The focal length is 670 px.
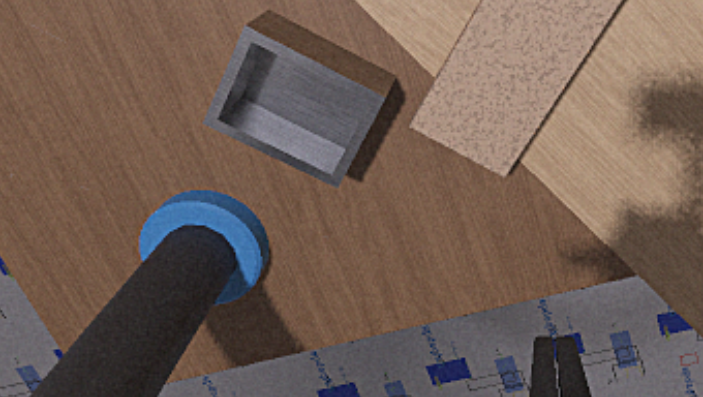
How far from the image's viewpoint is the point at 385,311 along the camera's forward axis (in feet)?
1.842

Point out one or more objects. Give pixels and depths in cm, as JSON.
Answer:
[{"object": "tray", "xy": [298, 98], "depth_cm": 48.5}, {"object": "box", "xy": [526, 38], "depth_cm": 40.7}]

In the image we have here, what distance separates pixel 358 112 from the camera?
480 millimetres

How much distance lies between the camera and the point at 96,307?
61.5 centimetres

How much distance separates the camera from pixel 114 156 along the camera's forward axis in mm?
542
